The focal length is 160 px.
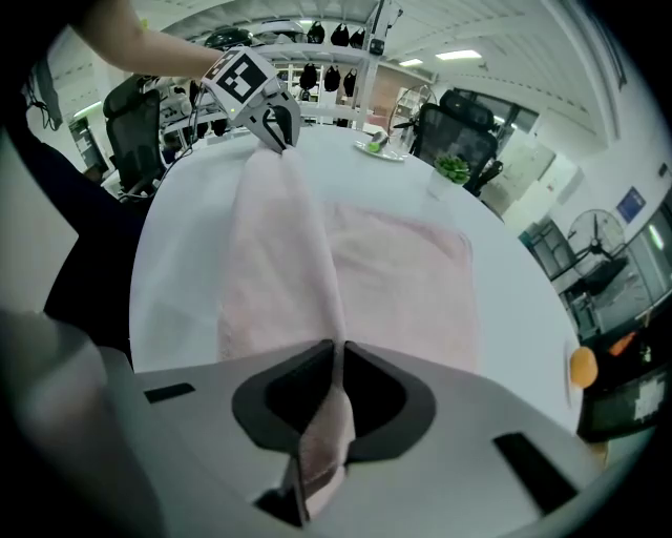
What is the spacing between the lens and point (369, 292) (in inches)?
5.53

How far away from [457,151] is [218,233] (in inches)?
47.21

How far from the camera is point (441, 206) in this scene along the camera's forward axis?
253 millimetres

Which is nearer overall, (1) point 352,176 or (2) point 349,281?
(2) point 349,281

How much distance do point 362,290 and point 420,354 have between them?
7.9cm

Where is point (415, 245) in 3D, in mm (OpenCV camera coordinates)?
(95, -27, 182)

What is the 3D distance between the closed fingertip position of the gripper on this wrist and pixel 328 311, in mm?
24

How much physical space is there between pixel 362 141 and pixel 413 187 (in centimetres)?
27.6

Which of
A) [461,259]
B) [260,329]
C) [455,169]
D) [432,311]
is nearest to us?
[260,329]

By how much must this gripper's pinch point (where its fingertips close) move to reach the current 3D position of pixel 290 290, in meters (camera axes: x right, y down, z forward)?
(-0.033, -0.033, 0.023)

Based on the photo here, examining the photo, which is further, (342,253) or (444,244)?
(444,244)

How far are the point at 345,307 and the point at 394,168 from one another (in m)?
0.339

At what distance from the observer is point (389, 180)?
0.897 ft

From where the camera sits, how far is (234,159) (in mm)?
264

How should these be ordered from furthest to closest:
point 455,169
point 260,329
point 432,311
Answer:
1. point 455,169
2. point 432,311
3. point 260,329

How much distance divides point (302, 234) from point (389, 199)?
6.41 inches

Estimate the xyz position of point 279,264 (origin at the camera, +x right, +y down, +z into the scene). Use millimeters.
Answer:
(-51, -2, 135)

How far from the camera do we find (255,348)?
11.0 centimetres

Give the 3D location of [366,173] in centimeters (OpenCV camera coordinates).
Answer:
(5.6, -17.8, 27.4)

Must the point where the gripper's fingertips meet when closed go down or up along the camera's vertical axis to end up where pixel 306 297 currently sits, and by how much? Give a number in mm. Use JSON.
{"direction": "up", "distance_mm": 27}

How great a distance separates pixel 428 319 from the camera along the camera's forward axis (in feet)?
0.432

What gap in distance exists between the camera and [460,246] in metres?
0.198

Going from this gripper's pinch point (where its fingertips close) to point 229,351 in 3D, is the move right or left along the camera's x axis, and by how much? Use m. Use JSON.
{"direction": "left", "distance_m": 0.084}

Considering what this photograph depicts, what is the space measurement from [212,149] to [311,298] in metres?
0.494

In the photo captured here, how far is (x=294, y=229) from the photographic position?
146 mm

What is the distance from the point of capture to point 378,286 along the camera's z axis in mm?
145
